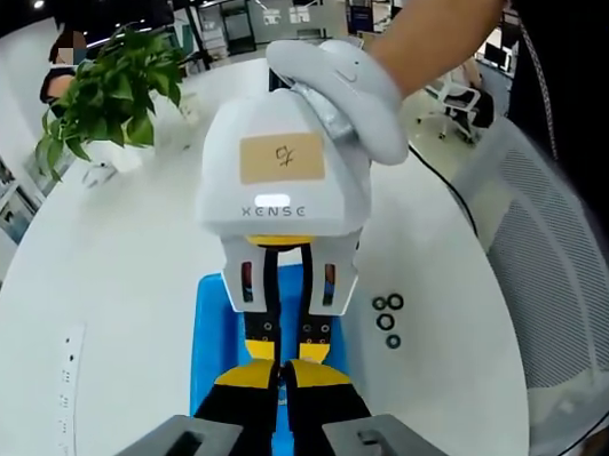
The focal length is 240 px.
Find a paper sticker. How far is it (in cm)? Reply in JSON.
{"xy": [277, 158], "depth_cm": 6.7}
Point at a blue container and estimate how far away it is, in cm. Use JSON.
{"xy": [219, 344], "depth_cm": 21.6}
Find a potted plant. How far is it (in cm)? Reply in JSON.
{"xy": [107, 104], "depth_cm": 29.7}
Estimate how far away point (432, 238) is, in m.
0.266
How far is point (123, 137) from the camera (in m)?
0.351
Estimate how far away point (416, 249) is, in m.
0.261
